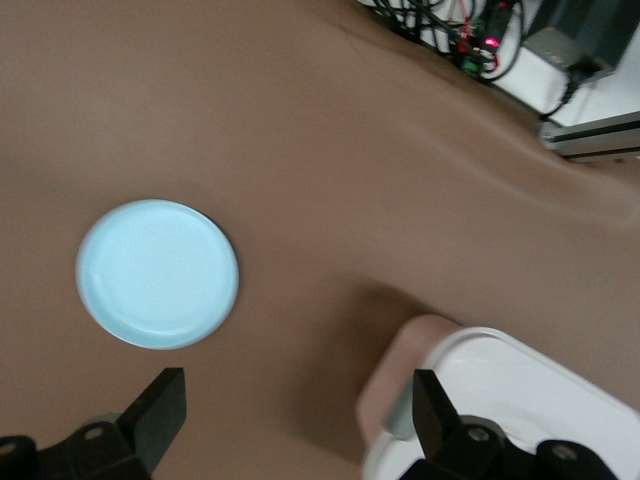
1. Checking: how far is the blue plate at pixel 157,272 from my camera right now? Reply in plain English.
Seen from the camera, the blue plate at pixel 157,272 lies at a depth of 486 mm.
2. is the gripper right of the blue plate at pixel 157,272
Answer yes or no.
Yes.
